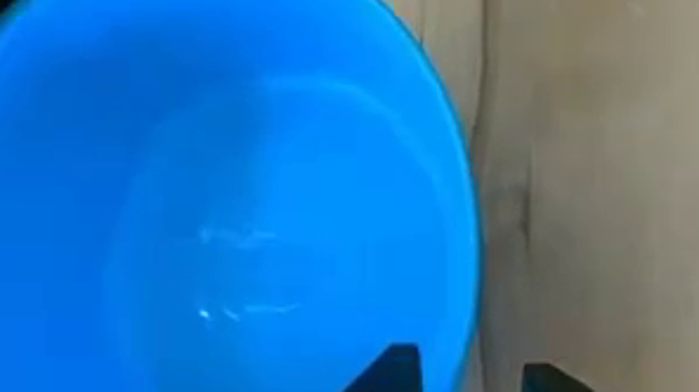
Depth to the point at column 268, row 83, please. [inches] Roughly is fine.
7 inches
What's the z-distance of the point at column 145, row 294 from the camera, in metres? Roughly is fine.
0.18 metres
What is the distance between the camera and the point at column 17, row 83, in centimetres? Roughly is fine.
16 centimetres
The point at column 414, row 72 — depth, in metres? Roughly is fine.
0.13 metres
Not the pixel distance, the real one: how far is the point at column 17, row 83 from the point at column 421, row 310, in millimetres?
93 millimetres
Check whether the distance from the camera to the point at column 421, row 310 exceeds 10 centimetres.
Yes
